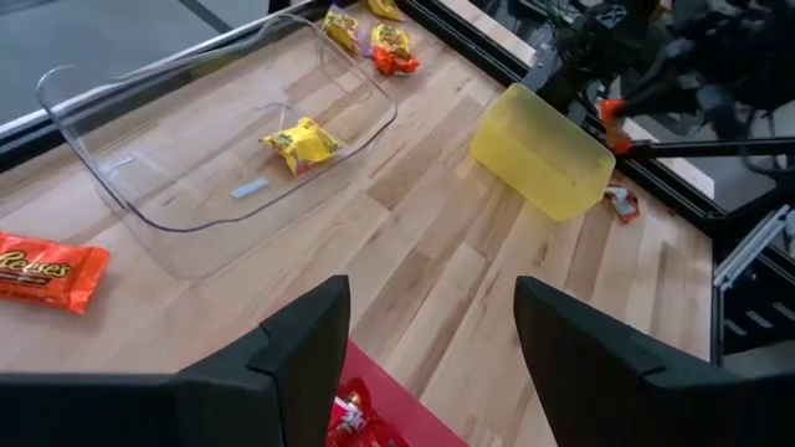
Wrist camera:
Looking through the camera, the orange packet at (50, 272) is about 30.0 cm away.
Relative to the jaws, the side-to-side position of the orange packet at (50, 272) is 27.4 cm left.
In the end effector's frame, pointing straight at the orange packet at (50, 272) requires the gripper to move down.
